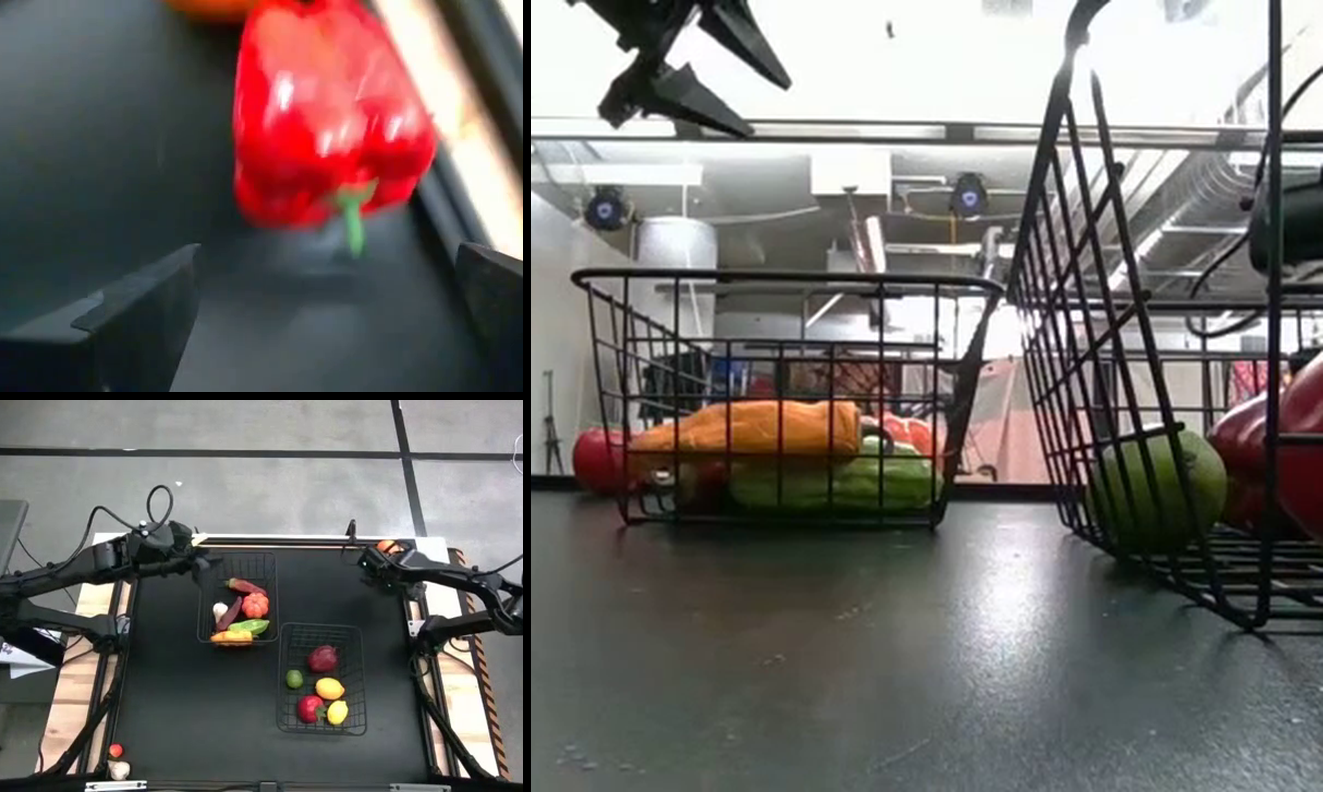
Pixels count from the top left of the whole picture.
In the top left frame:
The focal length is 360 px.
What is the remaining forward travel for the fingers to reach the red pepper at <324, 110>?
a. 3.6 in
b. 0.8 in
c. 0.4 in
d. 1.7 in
c.
